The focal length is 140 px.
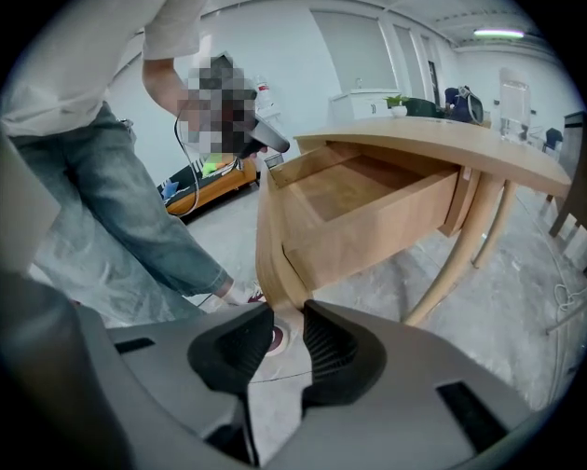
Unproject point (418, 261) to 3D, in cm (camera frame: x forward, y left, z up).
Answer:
(42.8, -47.3, -10.2)

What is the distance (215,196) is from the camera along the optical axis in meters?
1.372

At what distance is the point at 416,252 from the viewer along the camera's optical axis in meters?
0.457

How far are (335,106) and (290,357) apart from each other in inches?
99.74

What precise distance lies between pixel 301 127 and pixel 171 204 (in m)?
1.963

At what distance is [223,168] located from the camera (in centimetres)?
137.1

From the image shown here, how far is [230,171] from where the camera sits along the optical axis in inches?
49.98

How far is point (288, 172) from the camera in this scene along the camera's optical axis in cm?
38.7

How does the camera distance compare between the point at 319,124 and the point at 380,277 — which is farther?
the point at 319,124

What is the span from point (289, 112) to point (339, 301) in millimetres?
2221

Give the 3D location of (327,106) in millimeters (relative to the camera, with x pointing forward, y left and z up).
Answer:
(1592, -506, 1860)

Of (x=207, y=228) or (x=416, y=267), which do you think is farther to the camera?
(x=207, y=228)

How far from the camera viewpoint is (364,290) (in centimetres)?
43.6

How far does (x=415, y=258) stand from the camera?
1.448ft

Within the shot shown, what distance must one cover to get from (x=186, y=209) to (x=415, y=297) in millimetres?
1893

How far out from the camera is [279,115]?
136.3 cm

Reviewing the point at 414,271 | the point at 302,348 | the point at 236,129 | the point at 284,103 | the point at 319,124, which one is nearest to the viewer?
the point at 236,129

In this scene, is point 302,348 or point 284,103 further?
point 284,103

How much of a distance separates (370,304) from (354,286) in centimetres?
8.2

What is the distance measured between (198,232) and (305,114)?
80.42 inches

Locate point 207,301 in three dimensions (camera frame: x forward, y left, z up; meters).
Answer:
(0.580, 0.414, -0.324)

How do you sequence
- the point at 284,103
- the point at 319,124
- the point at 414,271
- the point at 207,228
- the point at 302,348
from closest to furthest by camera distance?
the point at 302,348 → the point at 414,271 → the point at 207,228 → the point at 284,103 → the point at 319,124

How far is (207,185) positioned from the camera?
126.9 cm
